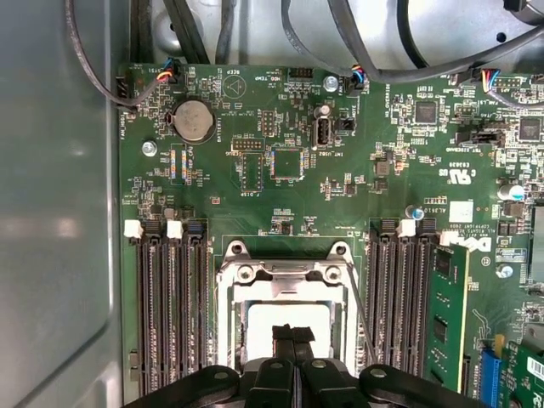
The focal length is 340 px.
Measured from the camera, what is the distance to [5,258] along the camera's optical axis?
0.336 ft

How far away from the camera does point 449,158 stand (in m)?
0.181

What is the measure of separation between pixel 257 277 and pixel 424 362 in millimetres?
104

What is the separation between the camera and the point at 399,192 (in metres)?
0.181

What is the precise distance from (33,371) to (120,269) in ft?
0.221

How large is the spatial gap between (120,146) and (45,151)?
56 mm

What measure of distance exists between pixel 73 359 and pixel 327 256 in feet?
0.416

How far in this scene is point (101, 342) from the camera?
0.163 meters

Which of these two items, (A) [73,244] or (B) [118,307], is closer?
(A) [73,244]

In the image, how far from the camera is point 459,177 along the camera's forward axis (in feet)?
0.596

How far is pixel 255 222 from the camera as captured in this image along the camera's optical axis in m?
0.180

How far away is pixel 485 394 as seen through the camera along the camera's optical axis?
18.6 centimetres

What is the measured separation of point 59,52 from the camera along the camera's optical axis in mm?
129

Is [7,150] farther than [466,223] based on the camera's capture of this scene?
No

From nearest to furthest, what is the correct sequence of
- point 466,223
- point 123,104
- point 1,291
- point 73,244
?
1. point 1,291
2. point 73,244
3. point 123,104
4. point 466,223

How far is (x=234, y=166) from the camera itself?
0.584 ft

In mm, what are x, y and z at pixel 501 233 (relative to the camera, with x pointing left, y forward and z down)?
(-127, 183, 14)

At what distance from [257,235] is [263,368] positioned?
0.269 ft

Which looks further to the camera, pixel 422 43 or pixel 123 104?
pixel 422 43

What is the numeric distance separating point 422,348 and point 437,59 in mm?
163

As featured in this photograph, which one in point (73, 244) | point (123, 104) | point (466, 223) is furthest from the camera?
point (466, 223)

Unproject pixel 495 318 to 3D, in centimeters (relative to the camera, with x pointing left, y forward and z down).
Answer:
(-12.7, 18.8, 6.2)

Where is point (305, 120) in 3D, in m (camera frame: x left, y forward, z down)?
(-0.018, 0.178, -0.046)
